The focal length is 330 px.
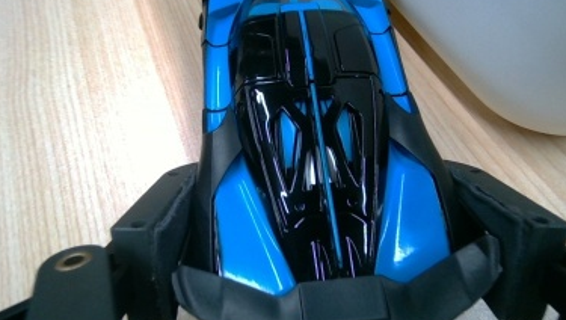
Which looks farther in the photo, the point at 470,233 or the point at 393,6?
the point at 393,6

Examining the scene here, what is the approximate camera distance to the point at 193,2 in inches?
5.96

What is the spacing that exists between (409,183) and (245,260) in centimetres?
4.0

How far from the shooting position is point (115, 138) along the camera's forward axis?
121mm

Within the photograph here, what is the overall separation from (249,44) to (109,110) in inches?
2.86

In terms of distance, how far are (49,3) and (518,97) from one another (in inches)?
7.83

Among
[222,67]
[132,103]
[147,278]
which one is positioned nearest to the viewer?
[147,278]

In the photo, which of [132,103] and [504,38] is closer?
[504,38]

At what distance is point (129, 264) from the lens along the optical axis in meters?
0.064

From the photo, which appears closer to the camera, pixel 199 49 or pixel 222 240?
pixel 222 240

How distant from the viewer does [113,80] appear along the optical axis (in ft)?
0.434

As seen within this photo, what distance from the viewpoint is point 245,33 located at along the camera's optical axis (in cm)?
8.5

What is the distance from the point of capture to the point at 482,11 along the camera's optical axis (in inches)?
3.91

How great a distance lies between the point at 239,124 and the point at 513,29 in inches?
3.36

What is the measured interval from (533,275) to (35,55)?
0.184 metres

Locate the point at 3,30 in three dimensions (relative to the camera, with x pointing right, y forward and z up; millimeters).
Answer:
(-123, 146, 57)

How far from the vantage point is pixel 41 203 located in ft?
0.362

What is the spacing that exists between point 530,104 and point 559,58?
0.060 ft

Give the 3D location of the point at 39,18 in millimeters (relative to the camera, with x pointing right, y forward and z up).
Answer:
(-110, 149, 64)

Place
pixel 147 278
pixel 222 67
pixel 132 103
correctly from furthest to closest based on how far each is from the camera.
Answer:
1. pixel 132 103
2. pixel 222 67
3. pixel 147 278

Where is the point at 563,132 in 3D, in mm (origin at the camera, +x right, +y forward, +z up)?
(93, 106, 9)

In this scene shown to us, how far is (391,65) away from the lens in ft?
0.291

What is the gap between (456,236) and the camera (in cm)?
7.1
